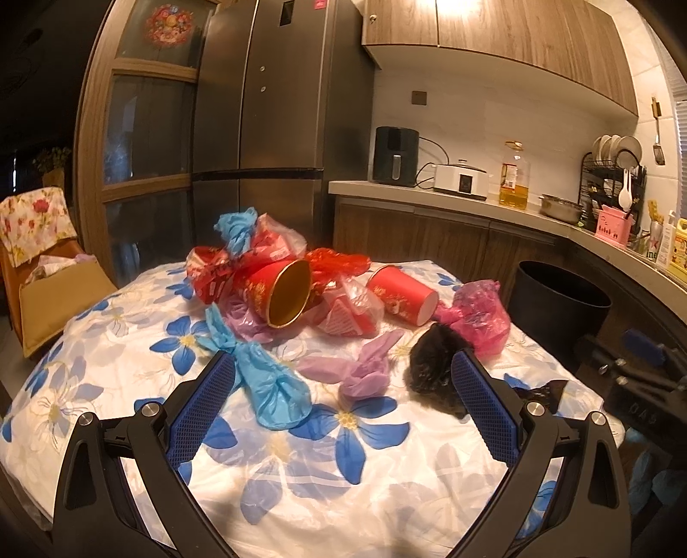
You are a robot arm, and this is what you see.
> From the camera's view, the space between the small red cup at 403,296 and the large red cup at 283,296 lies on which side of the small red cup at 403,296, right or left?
left
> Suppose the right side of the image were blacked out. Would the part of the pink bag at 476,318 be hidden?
yes
